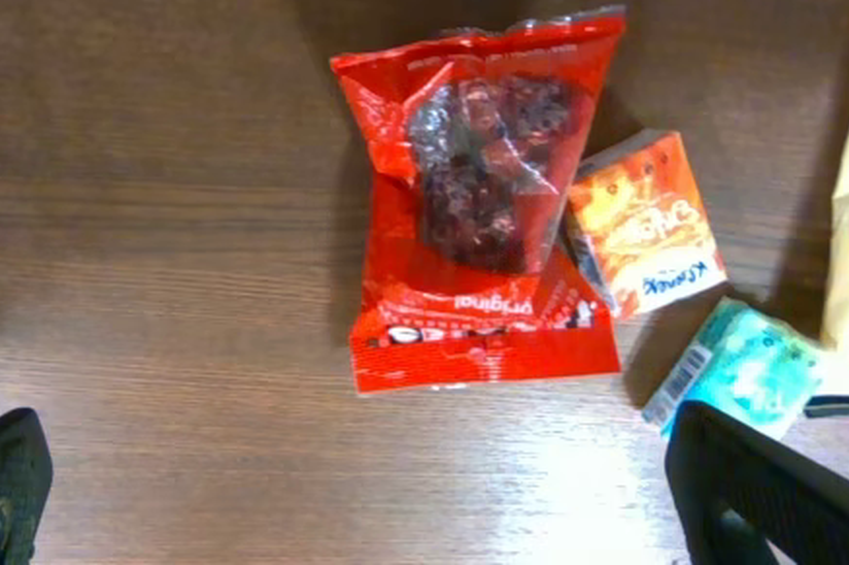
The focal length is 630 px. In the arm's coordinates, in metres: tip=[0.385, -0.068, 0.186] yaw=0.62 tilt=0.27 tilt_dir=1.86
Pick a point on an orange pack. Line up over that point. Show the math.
Orange pack: pixel (647, 257)
Going straight down, the gripper lands at: (322, 205)
Error right in the image ≈ 0.142 m
Error up in the image ≈ -0.020 m
Image right, in the arm's axes = (cos(yaw), sin(yaw)) = (cos(0.62), sin(0.62)) = (0.814, 0.581)
Image up, in the arm's axes = (-sin(yaw), cos(yaw)) = (-0.581, 0.814)
Move = error right · image right + error up · image up = 0.142 · (0.814, 0.581) + (-0.020) · (-0.581, 0.814) = (0.127, 0.066) m
Target = tip + move = (0.385, -0.068) + (0.127, 0.066) = (0.512, -0.002) m
Length of the move = √(0.127² + 0.066²) = 0.143 m
Lined up before moving (within 0.02 m)? 0.143 ≥ 0.02, so no
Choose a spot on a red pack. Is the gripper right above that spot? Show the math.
Red pack: pixel (471, 101)
Going straight down, the gripper lands at: (322, 205)
Error right in the image ≈ 0.055 m
Error up in the image ≈ 0.047 m
Image right, in the arm's axes = (cos(yaw), sin(yaw)) = (cos(0.62), sin(0.62)) = (0.814, 0.581)
Image up, in the arm's axes = (-sin(yaw), cos(yaw)) = (-0.581, 0.814)
Move = error right · image right + error up · image up = 0.055 · (0.814, 0.581) + 0.047 · (-0.581, 0.814) = (0.017, 0.070) m
Target = tip + move = (0.385, -0.068) + (0.017, 0.070) = (0.402, 0.002) m
Length of the move = √(0.017² + 0.070²) = 0.072 m
Lined up (within 0.02 m)? 0.072 ≥ 0.02, so no
